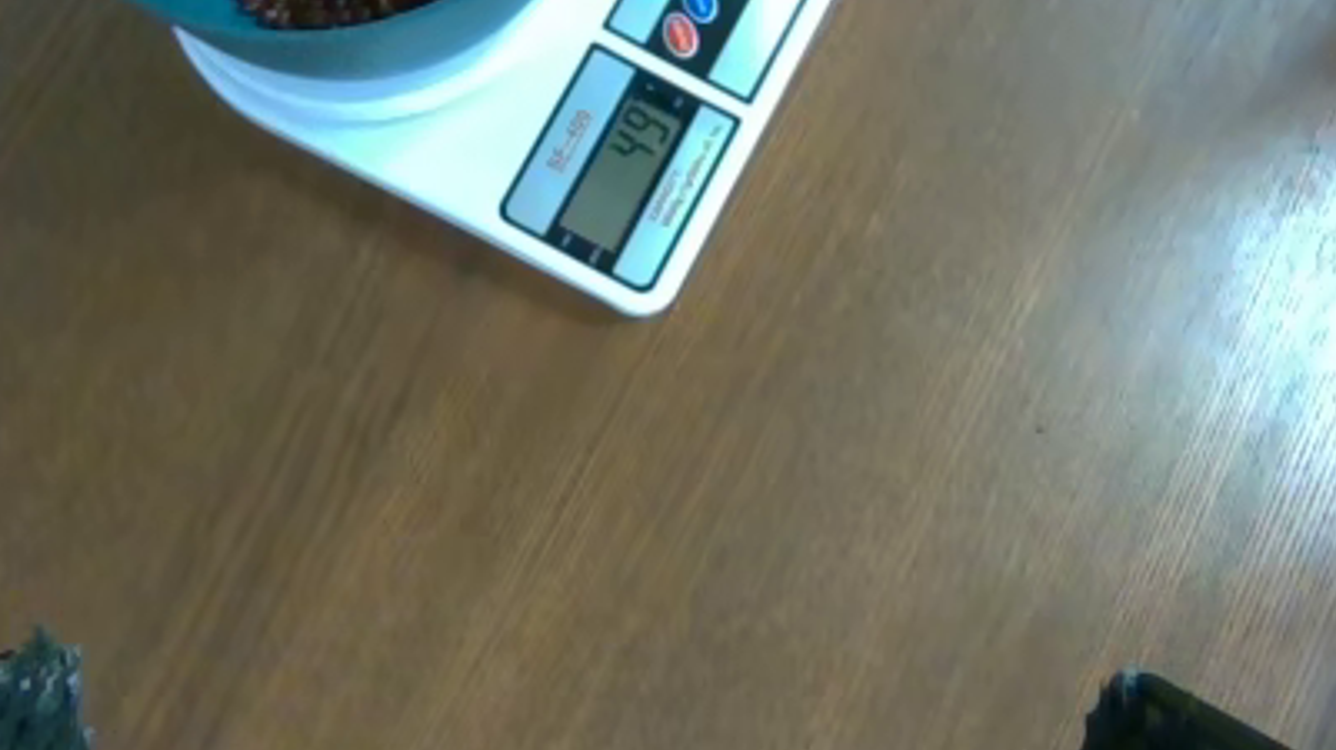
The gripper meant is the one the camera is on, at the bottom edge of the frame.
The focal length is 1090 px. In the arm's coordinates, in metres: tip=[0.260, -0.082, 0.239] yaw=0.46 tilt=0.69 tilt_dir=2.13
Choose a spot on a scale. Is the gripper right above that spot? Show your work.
Scale: pixel (571, 138)
Where the gripper would land: (657, 629)
Error right in the picture ≈ -0.028 m
Error up in the picture ≈ 0.156 m
Picture right, in the arm's axes = (cos(yaw), sin(yaw)) = (cos(0.46), sin(0.46)) = (0.896, 0.444)
Picture up, in the arm's axes = (-sin(yaw), cos(yaw)) = (-0.444, 0.896)
Move = error right · picture right + error up · picture up = -0.028 · (0.896, 0.444) + 0.156 · (-0.444, 0.896) = (-0.094, 0.127) m
Goal = tip + move = (0.260, -0.082) + (-0.094, 0.127) = (0.166, 0.045) m
Length of the move = √((-0.094)² + 0.127²) = 0.158 m
Lined up (within 0.02 m)? 0.158 ≥ 0.02, so no
